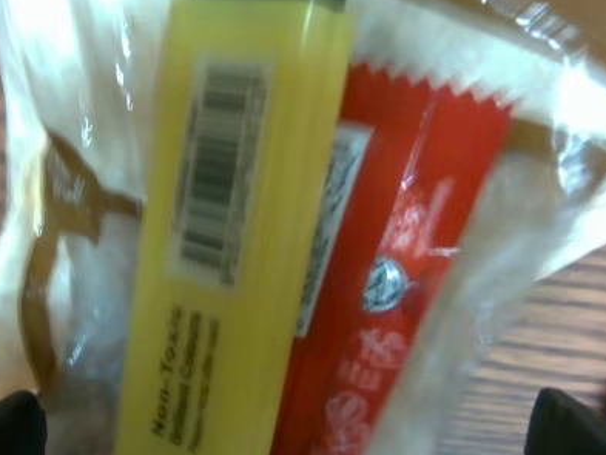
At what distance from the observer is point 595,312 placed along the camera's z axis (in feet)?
0.40

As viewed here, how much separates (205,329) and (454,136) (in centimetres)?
4.7

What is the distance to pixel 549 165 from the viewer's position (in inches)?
4.55

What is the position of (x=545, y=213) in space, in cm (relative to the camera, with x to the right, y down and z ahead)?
(5.5, -0.3, 11.7)

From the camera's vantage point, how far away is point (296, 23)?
0.06m

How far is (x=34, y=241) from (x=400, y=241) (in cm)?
8.5

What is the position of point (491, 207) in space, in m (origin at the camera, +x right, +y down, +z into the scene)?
(0.043, -0.004, 0.117)

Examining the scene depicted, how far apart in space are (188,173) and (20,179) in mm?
65

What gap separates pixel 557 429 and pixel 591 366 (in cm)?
7.1

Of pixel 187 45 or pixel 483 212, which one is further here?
pixel 483 212

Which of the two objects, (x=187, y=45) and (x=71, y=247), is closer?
(x=187, y=45)

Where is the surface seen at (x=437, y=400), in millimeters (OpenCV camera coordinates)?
(33, 43, 125)

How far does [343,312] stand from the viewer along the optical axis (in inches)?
3.11

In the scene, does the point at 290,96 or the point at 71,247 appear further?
the point at 71,247

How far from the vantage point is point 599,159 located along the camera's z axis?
116mm

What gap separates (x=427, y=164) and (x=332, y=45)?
0.075 feet

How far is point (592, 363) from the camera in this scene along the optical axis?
12.4 centimetres

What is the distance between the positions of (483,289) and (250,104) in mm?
79

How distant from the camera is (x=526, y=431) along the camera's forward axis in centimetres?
6.7

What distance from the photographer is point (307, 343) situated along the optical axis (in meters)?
0.08

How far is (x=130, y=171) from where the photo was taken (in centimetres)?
11.1
